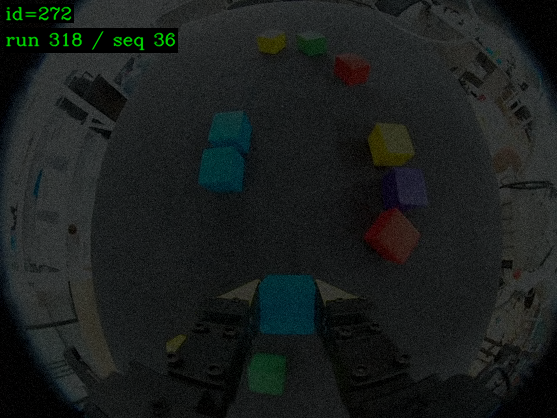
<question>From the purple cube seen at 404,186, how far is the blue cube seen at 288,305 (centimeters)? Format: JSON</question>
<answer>{"estimate_cm": 11.9}</answer>
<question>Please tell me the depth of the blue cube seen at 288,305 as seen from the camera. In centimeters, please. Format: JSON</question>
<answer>{"estimate_cm": 8.9}</answer>
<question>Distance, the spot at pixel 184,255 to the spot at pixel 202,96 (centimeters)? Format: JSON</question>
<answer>{"estimate_cm": 19.8}</answer>
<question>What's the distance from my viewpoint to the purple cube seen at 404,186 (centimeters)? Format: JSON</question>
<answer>{"estimate_cm": 12.0}</answer>
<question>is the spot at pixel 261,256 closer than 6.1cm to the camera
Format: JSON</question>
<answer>{"estimate": false}</answer>
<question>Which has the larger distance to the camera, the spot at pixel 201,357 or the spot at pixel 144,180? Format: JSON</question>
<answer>{"estimate": "spot at pixel 144,180"}</answer>
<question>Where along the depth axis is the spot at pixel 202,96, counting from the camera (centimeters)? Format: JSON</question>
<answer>{"estimate_cm": 18.7}</answer>
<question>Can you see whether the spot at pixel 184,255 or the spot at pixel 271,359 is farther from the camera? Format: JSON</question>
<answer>{"estimate": "spot at pixel 184,255"}</answer>
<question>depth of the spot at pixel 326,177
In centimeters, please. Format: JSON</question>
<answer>{"estimate_cm": 15.7}</answer>
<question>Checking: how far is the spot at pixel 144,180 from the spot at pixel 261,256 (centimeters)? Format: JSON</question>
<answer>{"estimate_cm": 17.4}</answer>
